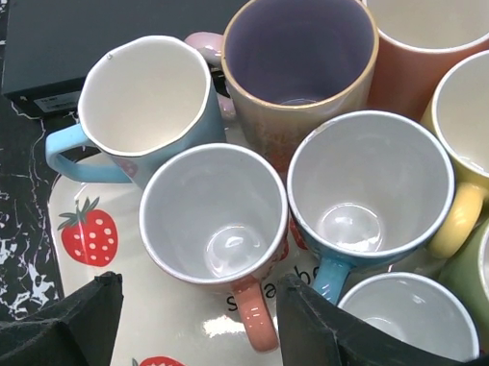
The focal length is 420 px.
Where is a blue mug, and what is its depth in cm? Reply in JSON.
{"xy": [369, 181], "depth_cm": 26.8}
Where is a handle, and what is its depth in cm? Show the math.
Pixel: (448, 239)
Edges: (439, 258), (477, 185)
Apparent span = sqrt((477 - 439)^2 + (258 - 185)^2) = 82 px
Real span: about 4.1 cm
Distance from the camera = focal length * real span / apparent span = 420 * 4.1 / 82 = 21.0 cm
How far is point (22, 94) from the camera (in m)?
0.363
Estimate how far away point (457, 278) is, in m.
0.214
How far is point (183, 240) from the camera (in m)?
0.281
